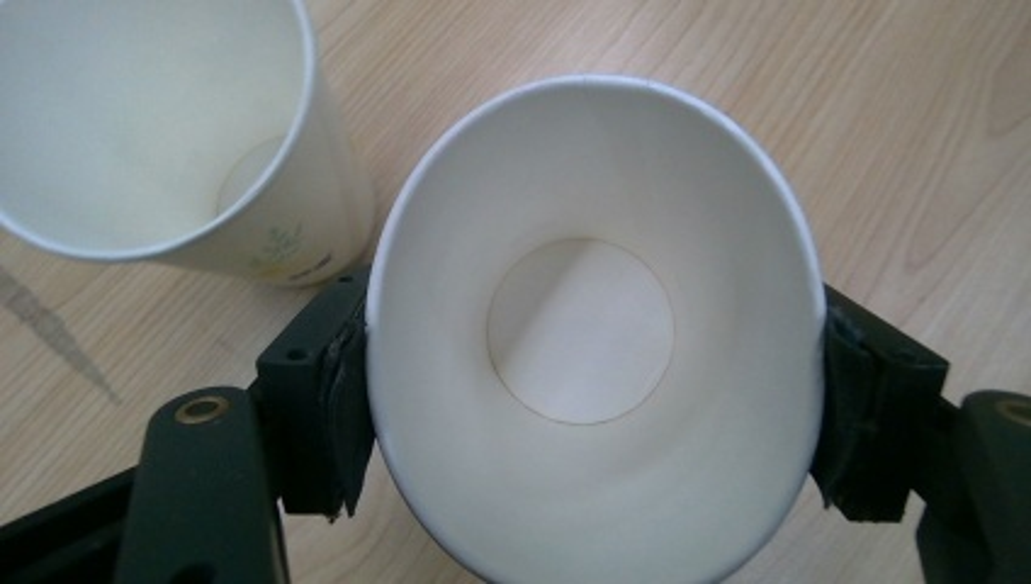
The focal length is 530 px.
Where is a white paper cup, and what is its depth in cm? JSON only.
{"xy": [596, 341], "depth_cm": 14.1}
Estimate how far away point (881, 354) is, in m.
0.069
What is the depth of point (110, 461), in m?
0.165
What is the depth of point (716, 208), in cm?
9.5
